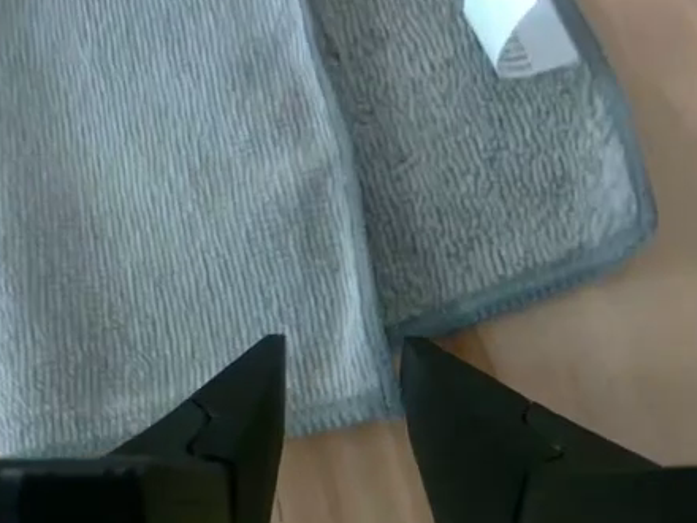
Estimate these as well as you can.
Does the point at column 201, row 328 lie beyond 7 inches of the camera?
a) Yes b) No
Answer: b
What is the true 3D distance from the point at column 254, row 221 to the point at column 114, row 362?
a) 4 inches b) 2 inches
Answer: b
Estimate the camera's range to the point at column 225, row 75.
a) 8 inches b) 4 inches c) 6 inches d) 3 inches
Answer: c
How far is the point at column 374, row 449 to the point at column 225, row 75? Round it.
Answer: 4 inches.
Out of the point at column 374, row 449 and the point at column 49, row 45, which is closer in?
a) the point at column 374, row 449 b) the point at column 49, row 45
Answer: a
